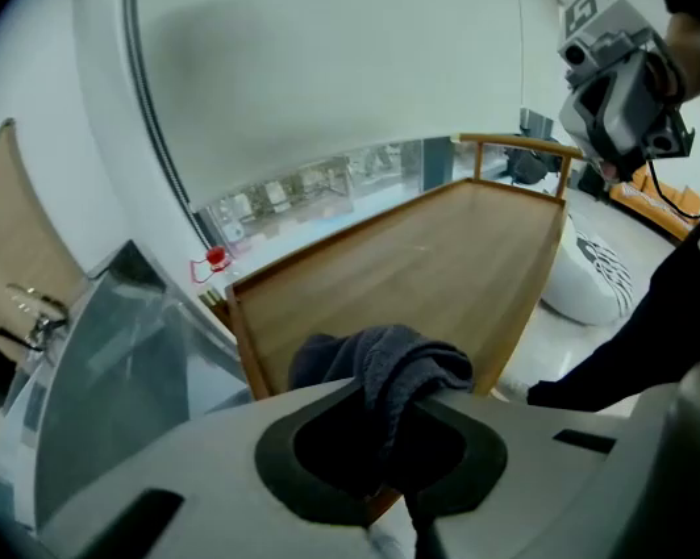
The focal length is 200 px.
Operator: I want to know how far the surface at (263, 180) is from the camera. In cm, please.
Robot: 39.8 centimeters
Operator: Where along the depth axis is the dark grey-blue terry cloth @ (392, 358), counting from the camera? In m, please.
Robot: 0.092 meters
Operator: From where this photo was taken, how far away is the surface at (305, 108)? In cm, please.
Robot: 35.8 centimeters
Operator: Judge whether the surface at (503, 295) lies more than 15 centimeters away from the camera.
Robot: yes
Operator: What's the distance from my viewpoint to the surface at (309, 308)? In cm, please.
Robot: 23.0 centimeters
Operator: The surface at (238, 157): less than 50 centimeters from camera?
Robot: yes
